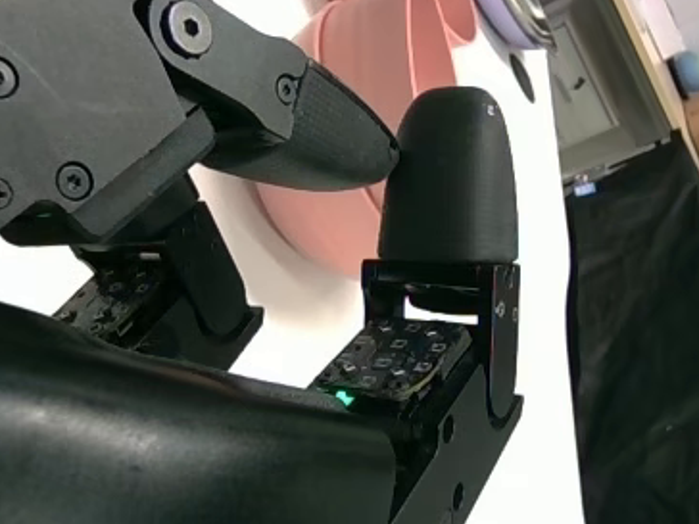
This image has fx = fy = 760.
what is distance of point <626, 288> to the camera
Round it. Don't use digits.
ninety-nine centimetres
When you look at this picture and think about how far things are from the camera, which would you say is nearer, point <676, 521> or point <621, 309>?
point <676, 521>
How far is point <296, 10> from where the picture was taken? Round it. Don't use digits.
forty-one centimetres
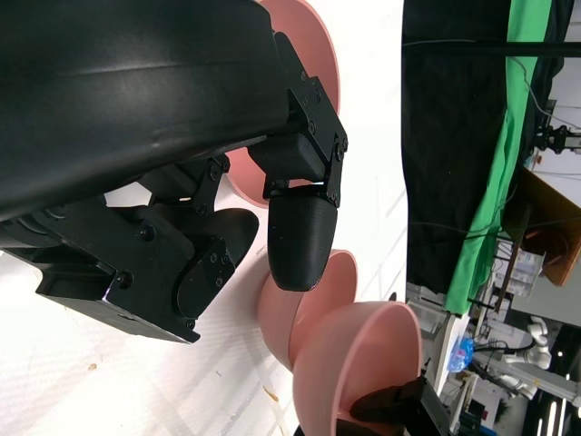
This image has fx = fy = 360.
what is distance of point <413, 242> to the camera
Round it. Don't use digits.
one hundred six centimetres
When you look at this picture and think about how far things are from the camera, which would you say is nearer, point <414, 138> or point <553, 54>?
point <553, 54>
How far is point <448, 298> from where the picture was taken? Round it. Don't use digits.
one hundred ten centimetres
